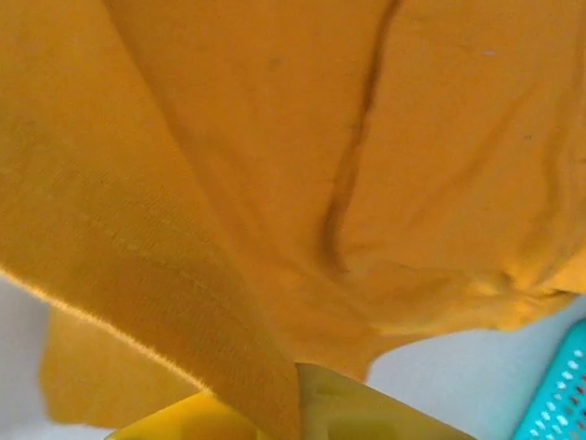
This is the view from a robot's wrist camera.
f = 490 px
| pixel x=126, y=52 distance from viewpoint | 15.9 centimetres. |
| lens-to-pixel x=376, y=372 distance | 30.9 centimetres. |
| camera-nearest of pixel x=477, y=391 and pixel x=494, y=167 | Pixel x=494, y=167. |
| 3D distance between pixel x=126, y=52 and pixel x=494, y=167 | 19.3 centimetres. |
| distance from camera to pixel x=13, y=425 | 21.9 centimetres. |
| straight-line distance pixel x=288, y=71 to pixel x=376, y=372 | 20.3 centimetres. |
